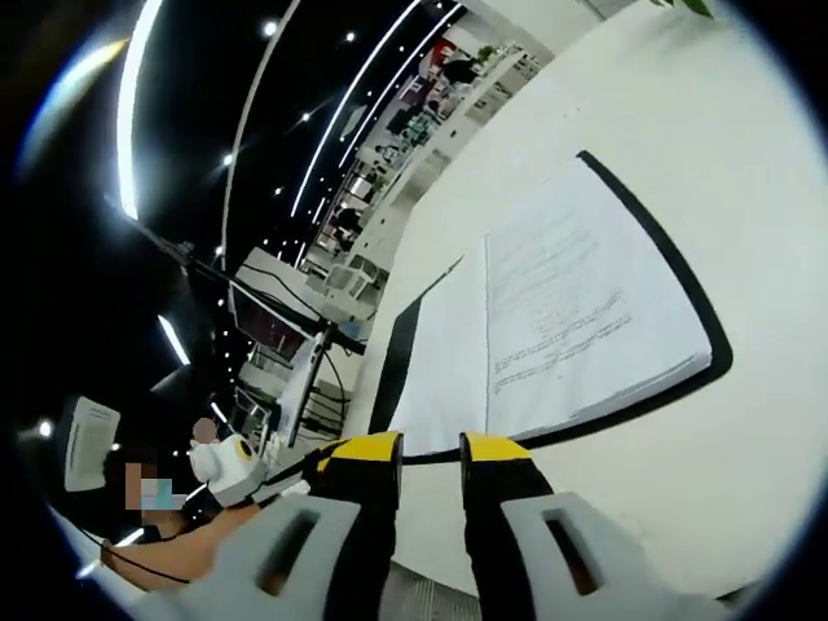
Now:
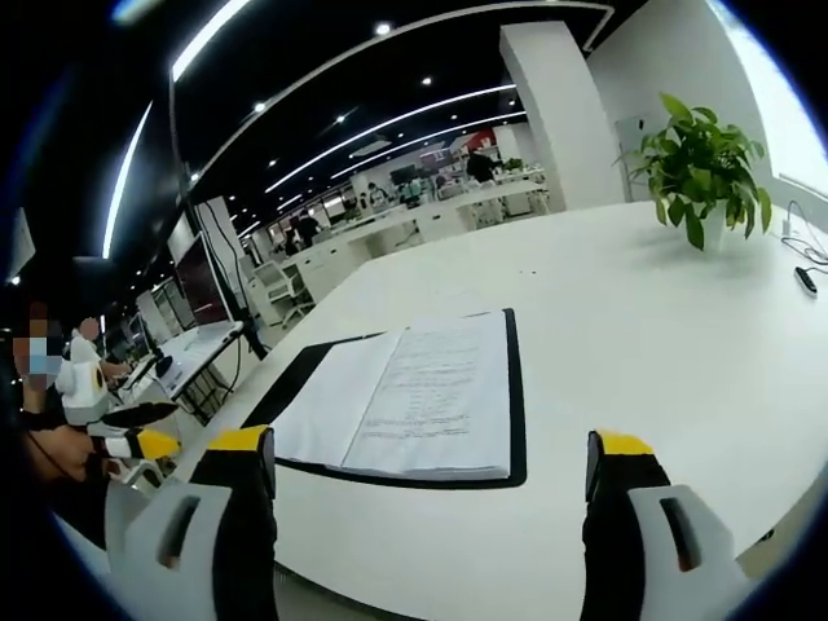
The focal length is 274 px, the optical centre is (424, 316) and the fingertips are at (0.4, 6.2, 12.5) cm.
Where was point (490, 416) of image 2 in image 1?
[647, 281]
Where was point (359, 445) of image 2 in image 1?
[497, 402]
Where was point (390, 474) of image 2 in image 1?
[553, 426]
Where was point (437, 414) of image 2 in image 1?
[577, 313]
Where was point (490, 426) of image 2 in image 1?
[655, 294]
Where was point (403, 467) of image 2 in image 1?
[567, 410]
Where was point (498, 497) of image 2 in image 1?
[711, 395]
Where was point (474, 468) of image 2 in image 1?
[669, 371]
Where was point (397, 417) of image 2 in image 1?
[527, 342]
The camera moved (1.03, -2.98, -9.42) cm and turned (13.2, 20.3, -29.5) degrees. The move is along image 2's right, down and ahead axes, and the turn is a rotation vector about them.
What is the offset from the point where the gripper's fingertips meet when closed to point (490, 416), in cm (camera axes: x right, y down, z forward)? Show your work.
Same point in image 1: (647, 281)
Lens distortion: too large to triangulate
Depth ≈ 27.0 cm
Right of the camera ≈ 7.0 cm
Down from the camera ≈ 10.6 cm
Offset = (right, down, depth) - fingertips = (7.0, 10.6, 27.0) - (0.4, 6.2, 12.5) = (6.6, 4.4, 14.5) cm
If I closed now, would that point be between the fingertips? no
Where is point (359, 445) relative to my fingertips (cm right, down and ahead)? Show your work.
Same point in image 1: (497, 402)
Lens distortion: too large to triangulate
Depth ≈ 29.1 cm
Right of the camera ≈ -7.8 cm
Down from the camera ≈ 15.3 cm
Offset = (right, down, depth) - fingertips = (-7.8, 15.3, 29.1) - (0.4, 6.2, 12.5) = (-8.2, 9.1, 16.6) cm
If I closed now, would that point be between the fingertips? no
